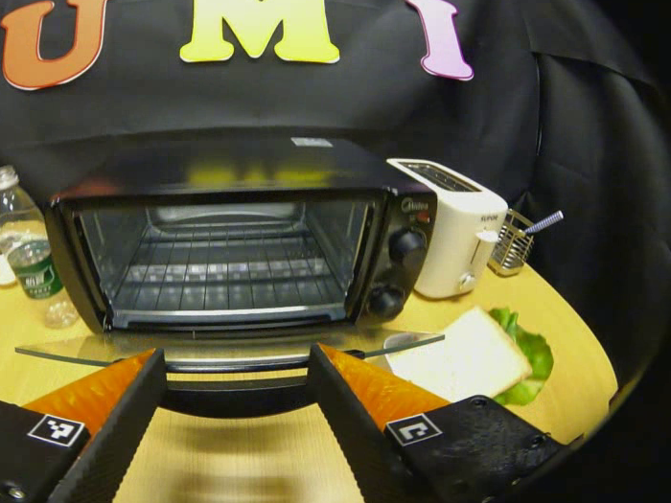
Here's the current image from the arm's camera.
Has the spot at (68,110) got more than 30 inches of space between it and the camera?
No.
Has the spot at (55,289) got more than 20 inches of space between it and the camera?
No.
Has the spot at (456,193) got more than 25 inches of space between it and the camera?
No.
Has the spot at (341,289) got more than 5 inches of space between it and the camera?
Yes.
